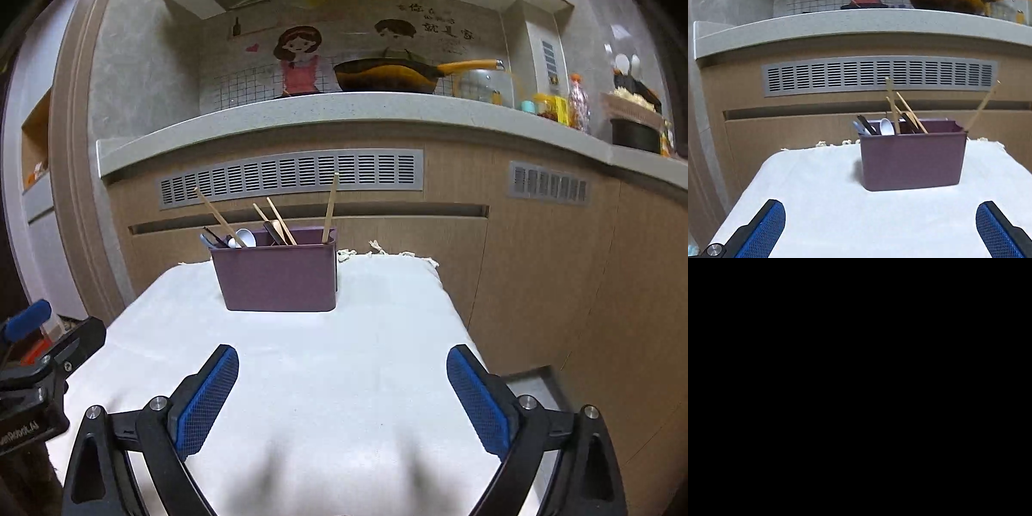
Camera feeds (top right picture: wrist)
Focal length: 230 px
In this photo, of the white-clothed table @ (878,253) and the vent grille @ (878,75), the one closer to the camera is the white-clothed table.
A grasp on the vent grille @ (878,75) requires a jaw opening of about 7.9 cm.
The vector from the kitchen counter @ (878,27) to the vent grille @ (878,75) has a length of 11.0 cm.
